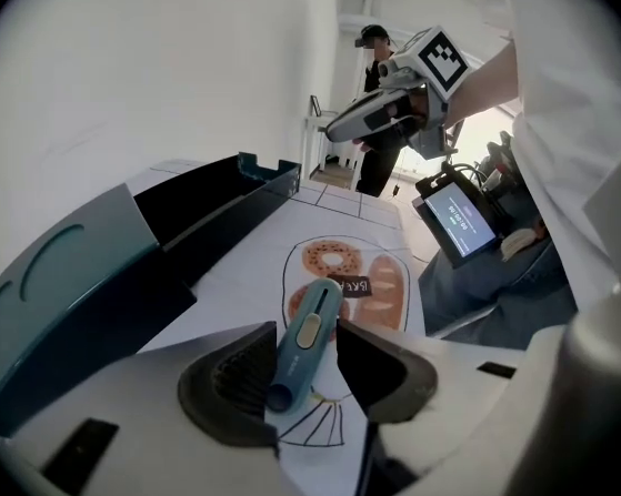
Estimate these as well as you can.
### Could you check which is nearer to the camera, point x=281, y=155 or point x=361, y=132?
point x=361, y=132

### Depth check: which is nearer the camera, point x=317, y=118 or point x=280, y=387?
point x=280, y=387

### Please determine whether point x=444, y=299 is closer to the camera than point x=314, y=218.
no

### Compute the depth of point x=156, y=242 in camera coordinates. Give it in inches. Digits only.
3.0

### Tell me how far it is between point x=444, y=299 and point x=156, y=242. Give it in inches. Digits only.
17.6

